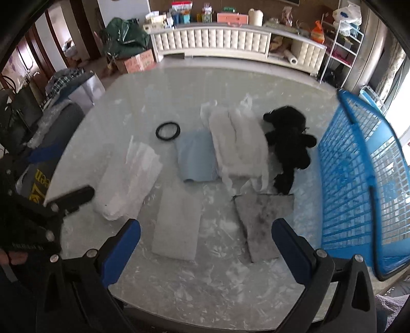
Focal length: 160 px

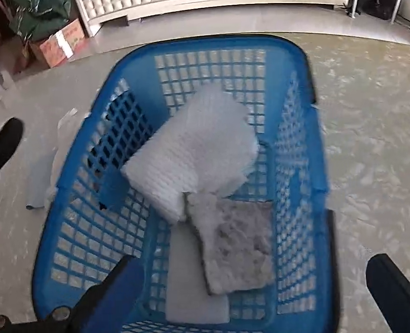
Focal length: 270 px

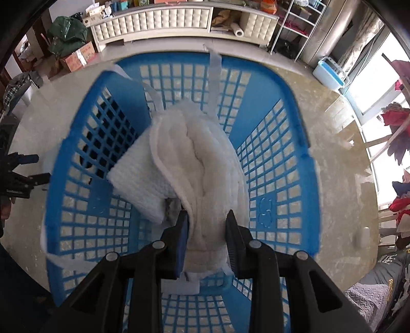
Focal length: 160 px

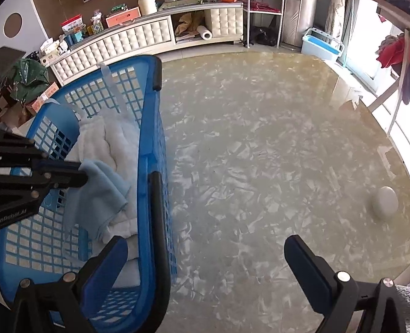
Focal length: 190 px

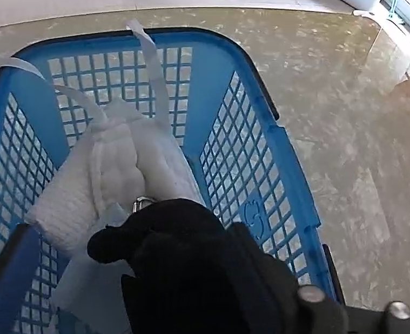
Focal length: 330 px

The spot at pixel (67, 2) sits 120.4 cm from the camera.
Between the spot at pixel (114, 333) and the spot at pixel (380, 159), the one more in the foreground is the spot at pixel (114, 333).
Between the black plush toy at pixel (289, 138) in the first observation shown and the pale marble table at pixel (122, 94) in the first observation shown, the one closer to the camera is the black plush toy.
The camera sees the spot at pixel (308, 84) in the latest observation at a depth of 44.7 cm.
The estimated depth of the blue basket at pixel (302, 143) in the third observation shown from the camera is 10.2 cm.
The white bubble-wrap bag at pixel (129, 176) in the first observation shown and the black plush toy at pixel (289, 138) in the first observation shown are 24.6 cm apart.
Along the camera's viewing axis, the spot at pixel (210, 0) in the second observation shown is 141.1 cm out.
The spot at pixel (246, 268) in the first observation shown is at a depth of 17.8 cm.
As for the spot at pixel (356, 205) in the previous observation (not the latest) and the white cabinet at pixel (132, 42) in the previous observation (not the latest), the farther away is the white cabinet at pixel (132, 42) in the previous observation (not the latest).
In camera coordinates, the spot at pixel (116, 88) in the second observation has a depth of 24.3 cm.
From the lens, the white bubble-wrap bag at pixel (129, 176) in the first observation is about 19.9 cm away.
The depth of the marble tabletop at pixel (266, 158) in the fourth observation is 26.6 cm.
